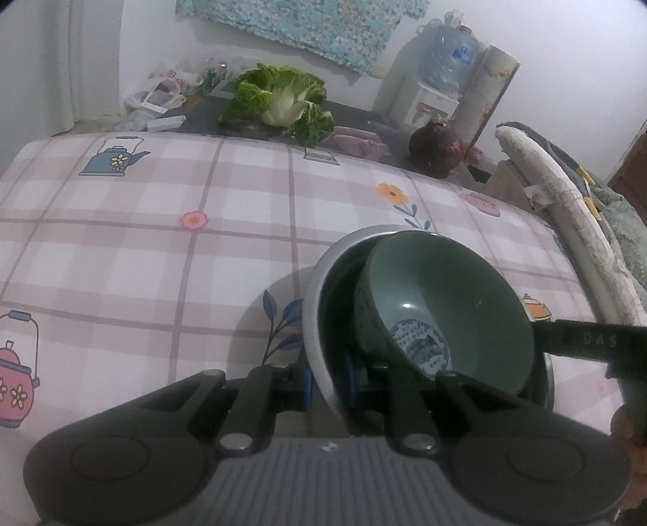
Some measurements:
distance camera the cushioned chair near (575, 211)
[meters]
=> 0.415 meters.
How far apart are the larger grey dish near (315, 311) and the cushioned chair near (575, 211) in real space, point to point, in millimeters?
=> 548 millimeters.
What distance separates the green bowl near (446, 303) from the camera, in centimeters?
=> 19.5 centimeters.
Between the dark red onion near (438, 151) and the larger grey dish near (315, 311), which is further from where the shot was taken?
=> The dark red onion.
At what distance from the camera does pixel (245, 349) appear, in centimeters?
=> 16.5 centimeters.
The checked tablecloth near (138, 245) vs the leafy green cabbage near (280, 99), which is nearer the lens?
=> The checked tablecloth.
